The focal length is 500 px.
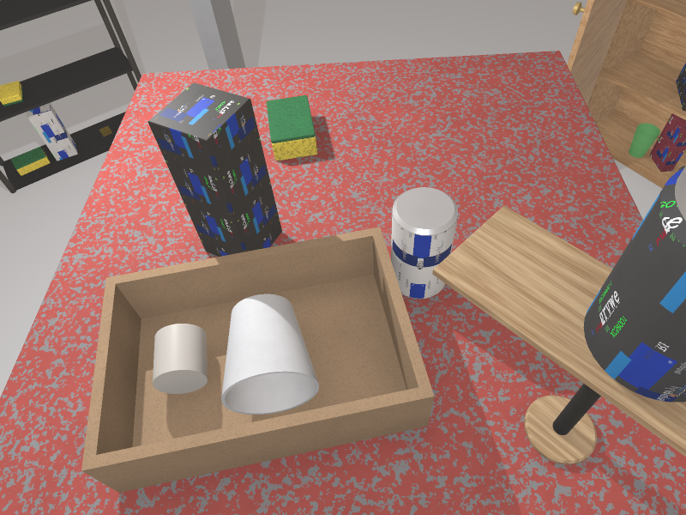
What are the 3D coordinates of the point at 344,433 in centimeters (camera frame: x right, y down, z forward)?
(0.1, 16.3, 46.1)

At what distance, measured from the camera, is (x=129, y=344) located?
53.4cm

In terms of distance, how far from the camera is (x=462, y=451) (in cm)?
47.3

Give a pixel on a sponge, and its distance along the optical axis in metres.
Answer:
(291, 128), 0.726 metres

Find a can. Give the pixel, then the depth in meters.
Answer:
(421, 239), 0.491 meters

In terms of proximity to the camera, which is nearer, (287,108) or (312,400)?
(312,400)

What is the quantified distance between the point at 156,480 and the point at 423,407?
0.26 m

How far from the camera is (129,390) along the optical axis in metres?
0.51

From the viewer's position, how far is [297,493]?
0.46 metres

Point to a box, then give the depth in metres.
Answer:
(219, 168), 0.490 metres

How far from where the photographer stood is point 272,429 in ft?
1.38

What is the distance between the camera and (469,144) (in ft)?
2.43

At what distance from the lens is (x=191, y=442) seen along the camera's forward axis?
41.9 centimetres

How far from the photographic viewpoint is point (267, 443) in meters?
0.44

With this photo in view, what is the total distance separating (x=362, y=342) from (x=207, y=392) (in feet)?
0.56

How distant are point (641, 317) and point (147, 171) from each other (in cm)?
67.8

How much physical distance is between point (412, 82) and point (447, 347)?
497 millimetres

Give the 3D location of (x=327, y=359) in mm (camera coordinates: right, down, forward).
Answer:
(-17, 110, 537)

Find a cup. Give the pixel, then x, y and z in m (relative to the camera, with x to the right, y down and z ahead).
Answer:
[264, 352], at (-0.071, 0.085, 0.449)

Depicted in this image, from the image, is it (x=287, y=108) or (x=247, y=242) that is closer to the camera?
(x=247, y=242)

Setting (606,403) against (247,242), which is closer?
(606,403)
